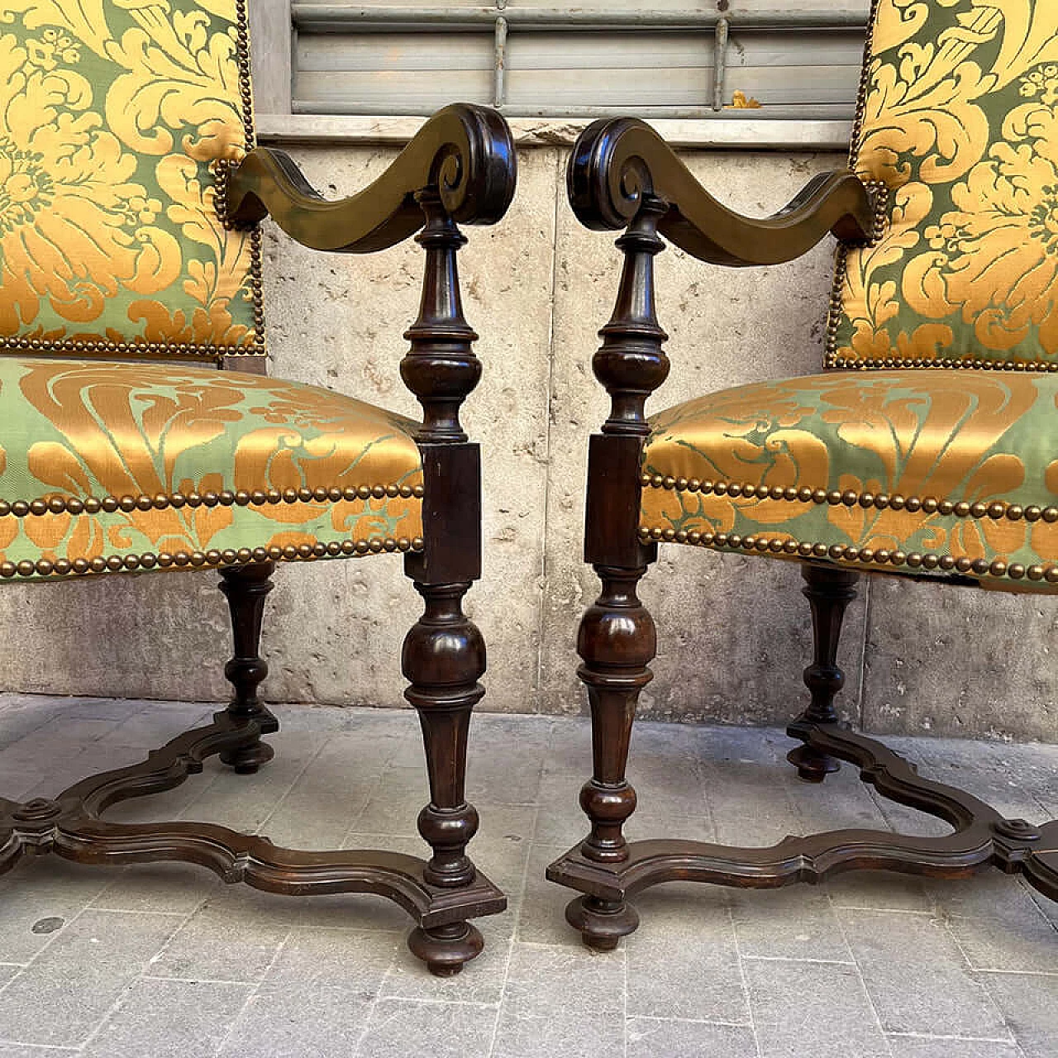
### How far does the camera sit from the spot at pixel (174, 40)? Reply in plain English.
I'd estimate 169 centimeters.

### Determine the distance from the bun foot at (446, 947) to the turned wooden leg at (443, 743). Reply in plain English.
Around 19 centimeters.

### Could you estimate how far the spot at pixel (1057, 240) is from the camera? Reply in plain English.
166 centimeters, roughly.

